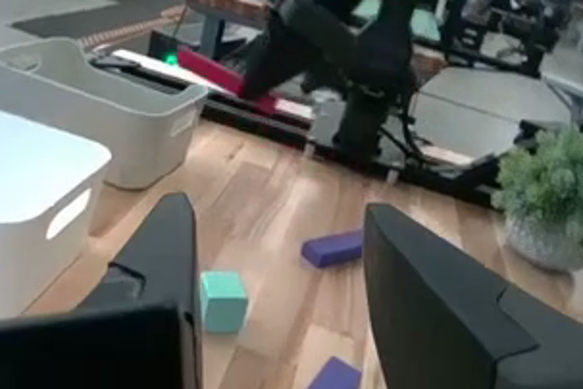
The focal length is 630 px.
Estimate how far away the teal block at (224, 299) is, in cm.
43.0
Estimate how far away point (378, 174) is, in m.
0.782
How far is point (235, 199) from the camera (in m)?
0.630
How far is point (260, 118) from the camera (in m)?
0.830
